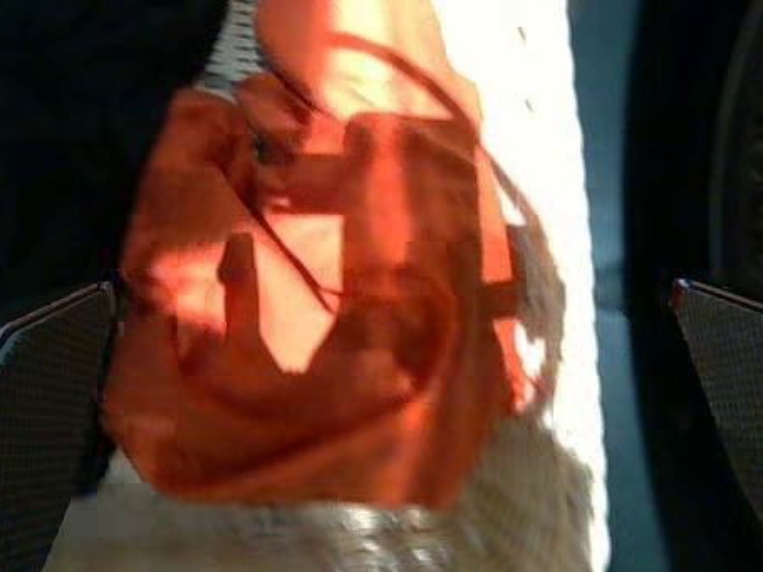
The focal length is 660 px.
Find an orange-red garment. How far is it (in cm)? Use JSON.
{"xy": [317, 240], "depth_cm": 23.7}
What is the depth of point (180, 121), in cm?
23.9
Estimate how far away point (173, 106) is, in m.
0.239
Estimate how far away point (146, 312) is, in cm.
23.8
